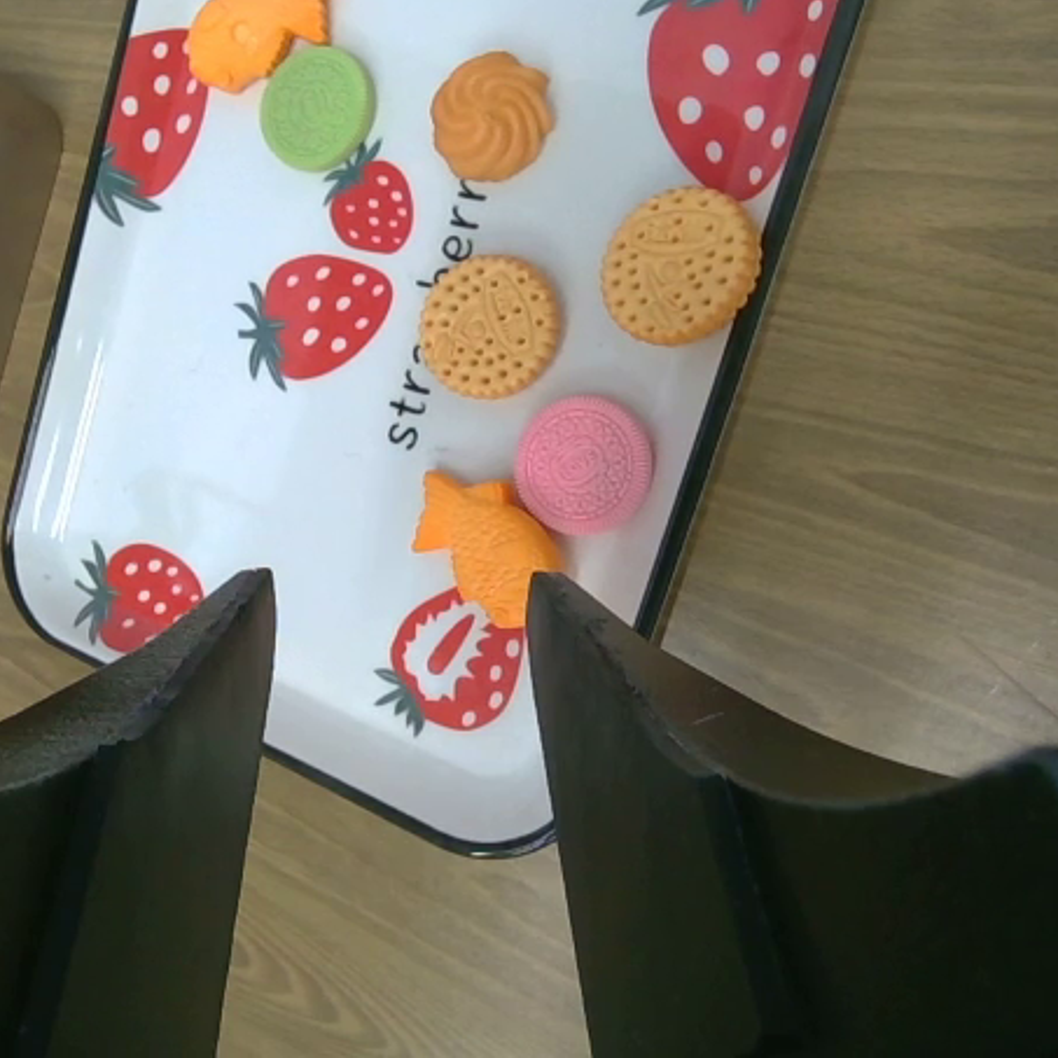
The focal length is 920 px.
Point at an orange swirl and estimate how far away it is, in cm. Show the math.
Position in the image: (491, 115)
Opposite edges: (487, 55), (498, 180)
Apparent size = √((498 − 487)² + (180 − 55)²) = 125 px
Real size ≈ 4.1 cm
Distance = focal length × real size ÷ apparent size = 920 × 4.1 ÷ 125 = 30.2 cm
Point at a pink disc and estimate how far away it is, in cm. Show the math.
Position in the image: (585, 463)
Opposite edges: (514, 465), (655, 465)
Apparent size = 655 − 514 = 141 px
Real size ≈ 4.5 cm
Distance = focal length × real size ÷ apparent size = 920 × 4.5 ÷ 141 = 29.4 cm
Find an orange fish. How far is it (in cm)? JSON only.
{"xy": [262, 19], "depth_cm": 33.1}
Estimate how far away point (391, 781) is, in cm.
31.7
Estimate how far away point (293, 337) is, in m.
0.34
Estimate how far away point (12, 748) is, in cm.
8.0
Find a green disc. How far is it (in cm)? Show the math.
Position in the image: (318, 106)
Opposite edges: (275, 155), (359, 61)
Apparent size = √((359 − 275)² + (155 − 61)²) = 126 px
Real size ≈ 4.5 cm
Distance = focal length × real size ÷ apparent size = 920 × 4.5 ÷ 126 = 32.9 cm
